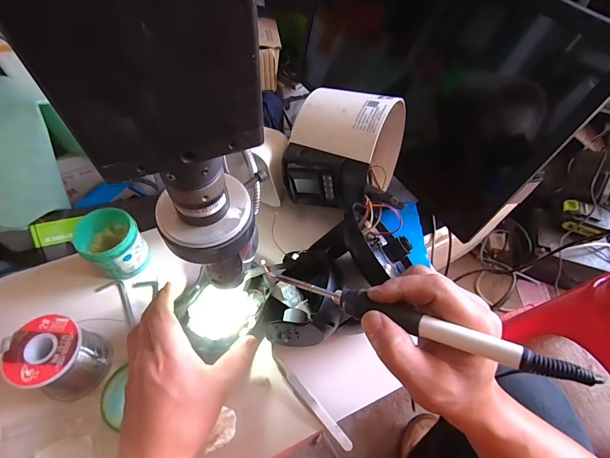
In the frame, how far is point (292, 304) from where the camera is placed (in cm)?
36.0

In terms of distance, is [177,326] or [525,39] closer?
[177,326]

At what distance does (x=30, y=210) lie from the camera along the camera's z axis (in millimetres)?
640

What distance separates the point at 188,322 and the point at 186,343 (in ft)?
0.222

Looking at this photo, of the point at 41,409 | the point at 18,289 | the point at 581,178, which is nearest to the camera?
the point at 41,409

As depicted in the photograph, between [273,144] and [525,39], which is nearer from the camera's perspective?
[273,144]

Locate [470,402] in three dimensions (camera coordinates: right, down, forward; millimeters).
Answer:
(110, 116, 222)

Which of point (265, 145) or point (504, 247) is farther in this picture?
point (504, 247)

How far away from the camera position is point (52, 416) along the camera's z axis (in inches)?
12.63

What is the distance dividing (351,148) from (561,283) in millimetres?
834

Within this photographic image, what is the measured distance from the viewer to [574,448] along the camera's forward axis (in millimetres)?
269

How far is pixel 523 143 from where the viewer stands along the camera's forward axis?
579 millimetres

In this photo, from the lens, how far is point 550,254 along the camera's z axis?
2.721 ft

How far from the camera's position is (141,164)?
0.127m

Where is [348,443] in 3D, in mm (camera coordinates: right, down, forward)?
(42, 208, 323)

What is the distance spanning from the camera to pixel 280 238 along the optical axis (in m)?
0.462

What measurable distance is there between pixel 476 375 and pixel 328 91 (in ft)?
1.067

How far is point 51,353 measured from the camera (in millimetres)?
294

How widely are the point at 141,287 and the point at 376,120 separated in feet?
1.096

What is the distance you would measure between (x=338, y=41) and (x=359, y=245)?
802mm

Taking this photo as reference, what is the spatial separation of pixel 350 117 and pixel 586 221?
0.796 metres

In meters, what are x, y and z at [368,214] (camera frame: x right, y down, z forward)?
(0.073, -0.017, 0.383)

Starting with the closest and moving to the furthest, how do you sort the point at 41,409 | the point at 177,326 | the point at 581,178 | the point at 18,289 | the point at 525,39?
the point at 177,326
the point at 41,409
the point at 18,289
the point at 581,178
the point at 525,39
